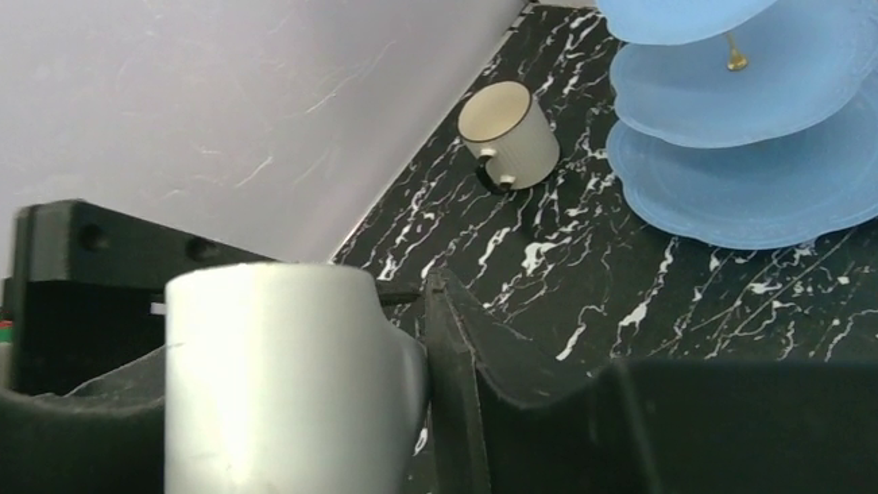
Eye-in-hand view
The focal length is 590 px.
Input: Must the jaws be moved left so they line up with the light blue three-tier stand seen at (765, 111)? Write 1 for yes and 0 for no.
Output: 0
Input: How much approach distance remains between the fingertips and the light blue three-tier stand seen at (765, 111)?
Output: Something like 256 millimeters.
